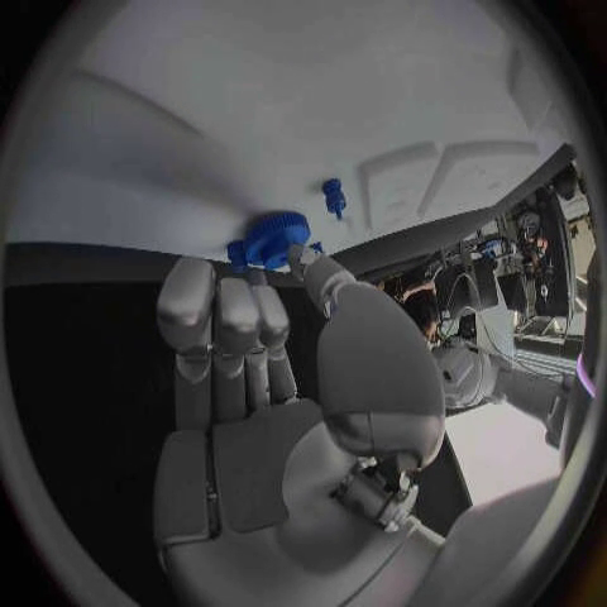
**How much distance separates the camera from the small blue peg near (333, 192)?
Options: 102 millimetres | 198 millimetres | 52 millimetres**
102 millimetres

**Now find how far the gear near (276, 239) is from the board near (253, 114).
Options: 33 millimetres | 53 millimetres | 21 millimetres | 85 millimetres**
85 millimetres

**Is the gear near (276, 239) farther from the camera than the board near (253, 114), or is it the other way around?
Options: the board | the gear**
the gear

